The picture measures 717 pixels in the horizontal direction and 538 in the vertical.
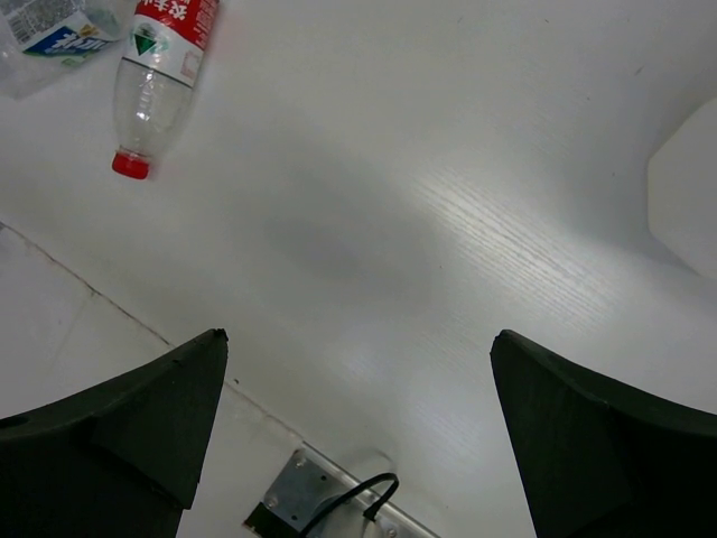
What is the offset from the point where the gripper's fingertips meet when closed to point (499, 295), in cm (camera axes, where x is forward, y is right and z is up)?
(27.7, 13.1, 0.1)

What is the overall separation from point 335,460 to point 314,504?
1.90 inches

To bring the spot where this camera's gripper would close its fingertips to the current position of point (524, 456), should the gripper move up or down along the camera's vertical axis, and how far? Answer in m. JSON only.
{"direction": "down", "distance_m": 0.028}

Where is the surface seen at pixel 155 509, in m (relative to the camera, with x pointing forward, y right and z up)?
(0.097, -0.047, -0.052)

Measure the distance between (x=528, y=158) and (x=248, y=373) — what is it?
0.36 metres

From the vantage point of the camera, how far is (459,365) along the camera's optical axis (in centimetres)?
44.0

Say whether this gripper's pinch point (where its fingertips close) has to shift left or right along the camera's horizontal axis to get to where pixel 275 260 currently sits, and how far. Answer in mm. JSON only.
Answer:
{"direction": "left", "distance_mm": 91}

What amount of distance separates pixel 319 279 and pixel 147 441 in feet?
1.17

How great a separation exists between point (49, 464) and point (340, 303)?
1.264ft

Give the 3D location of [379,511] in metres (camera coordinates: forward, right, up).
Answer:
(0.465, 0.013, -0.252)

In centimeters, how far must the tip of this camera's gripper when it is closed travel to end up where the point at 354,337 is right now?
30.6

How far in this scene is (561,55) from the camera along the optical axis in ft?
1.28

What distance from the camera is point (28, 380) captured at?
20.00 inches

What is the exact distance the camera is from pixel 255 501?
0.49m

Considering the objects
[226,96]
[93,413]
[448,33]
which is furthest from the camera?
[226,96]

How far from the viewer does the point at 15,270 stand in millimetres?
493

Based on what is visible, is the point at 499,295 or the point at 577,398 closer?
the point at 577,398

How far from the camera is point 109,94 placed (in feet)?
1.49

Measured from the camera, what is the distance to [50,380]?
0.50 m

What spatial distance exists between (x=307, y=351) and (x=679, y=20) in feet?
1.49

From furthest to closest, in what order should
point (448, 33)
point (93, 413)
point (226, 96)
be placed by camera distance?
point (226, 96), point (448, 33), point (93, 413)

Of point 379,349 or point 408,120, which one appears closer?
point 408,120

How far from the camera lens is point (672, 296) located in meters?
0.41

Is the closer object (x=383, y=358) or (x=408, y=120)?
(x=408, y=120)

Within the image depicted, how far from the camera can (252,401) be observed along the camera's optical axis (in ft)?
1.57

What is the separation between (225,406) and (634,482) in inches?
18.32

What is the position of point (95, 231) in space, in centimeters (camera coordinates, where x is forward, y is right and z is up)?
(47.6, -29.5, 4.7)
